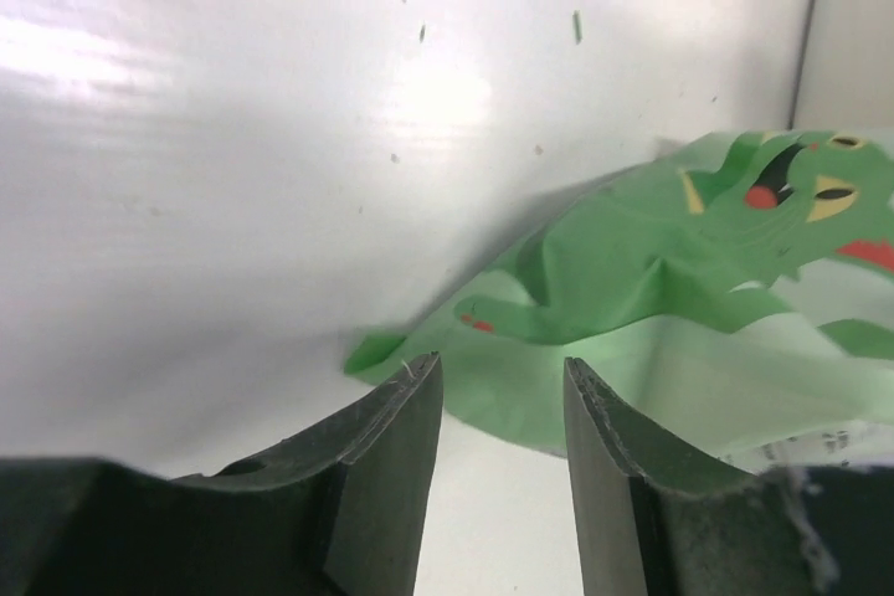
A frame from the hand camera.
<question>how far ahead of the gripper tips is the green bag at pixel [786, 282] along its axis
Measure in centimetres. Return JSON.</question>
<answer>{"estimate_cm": 3.0}</answer>
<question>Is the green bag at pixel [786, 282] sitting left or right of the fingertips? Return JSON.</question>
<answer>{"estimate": "right"}</answer>
